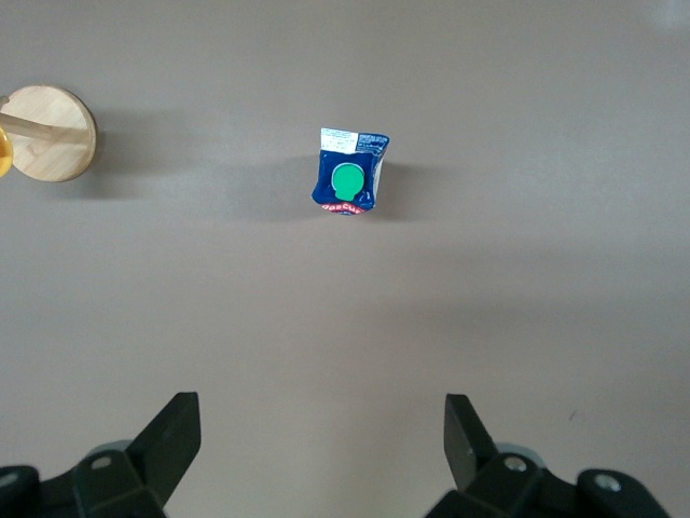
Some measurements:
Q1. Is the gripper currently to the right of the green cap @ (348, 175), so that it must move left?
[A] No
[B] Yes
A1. [A]

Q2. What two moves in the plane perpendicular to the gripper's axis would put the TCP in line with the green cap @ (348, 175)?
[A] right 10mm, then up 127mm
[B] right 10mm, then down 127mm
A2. [A]

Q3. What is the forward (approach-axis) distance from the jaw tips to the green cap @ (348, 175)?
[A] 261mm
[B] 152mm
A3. [A]

